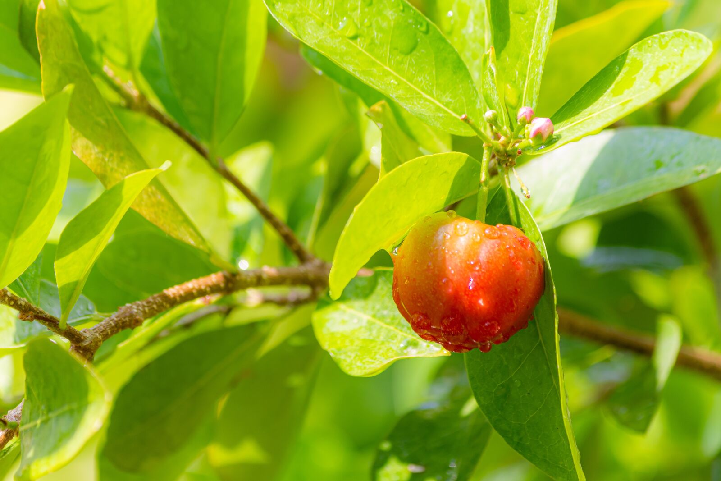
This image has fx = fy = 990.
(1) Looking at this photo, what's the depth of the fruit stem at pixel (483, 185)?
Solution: 0.138 meters
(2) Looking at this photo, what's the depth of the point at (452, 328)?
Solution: 0.135 meters
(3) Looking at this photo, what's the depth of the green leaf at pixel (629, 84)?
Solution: 0.137 meters
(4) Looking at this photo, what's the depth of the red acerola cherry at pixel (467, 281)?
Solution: 0.133 meters
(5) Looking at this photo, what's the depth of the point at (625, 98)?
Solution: 0.136 meters
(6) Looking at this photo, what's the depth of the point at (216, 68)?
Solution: 0.188 meters
